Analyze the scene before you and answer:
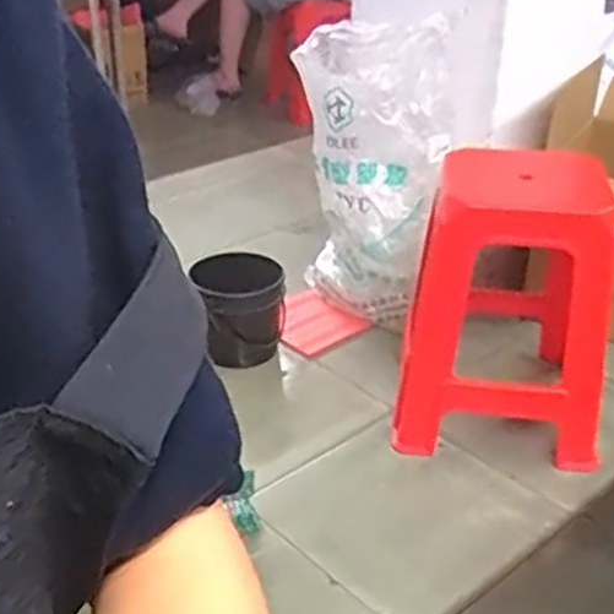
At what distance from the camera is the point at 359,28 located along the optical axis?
161.8 cm

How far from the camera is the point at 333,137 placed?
1.747 m

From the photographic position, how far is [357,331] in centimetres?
185.0

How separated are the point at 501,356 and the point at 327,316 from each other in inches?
15.27

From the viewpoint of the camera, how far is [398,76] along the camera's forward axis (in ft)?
5.231

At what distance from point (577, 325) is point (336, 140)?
2.089 ft

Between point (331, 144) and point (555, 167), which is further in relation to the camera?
point (331, 144)

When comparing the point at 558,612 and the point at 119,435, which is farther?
the point at 558,612

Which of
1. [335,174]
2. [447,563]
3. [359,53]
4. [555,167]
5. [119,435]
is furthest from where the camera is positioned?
[335,174]

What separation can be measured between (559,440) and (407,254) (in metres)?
0.472

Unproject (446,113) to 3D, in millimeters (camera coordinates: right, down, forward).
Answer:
(272, -377, 1687)

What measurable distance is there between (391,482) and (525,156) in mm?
616

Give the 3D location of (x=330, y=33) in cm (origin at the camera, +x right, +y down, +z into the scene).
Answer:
(4.5, -53.5, 169.5)

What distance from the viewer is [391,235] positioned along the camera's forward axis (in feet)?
5.638

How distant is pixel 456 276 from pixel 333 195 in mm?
484

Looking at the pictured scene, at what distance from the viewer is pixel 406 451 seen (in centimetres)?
153.5

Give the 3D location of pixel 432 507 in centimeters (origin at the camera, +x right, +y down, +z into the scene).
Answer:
(21.4, 34.4, 143.2)

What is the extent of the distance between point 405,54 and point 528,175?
0.344m

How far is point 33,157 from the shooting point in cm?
23.0

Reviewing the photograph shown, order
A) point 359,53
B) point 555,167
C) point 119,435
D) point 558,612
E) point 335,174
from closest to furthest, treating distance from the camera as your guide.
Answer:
point 119,435
point 558,612
point 555,167
point 359,53
point 335,174

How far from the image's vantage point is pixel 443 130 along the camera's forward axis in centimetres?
169.0

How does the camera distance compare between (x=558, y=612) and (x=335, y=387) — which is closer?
(x=558, y=612)

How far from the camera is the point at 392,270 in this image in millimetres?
1733
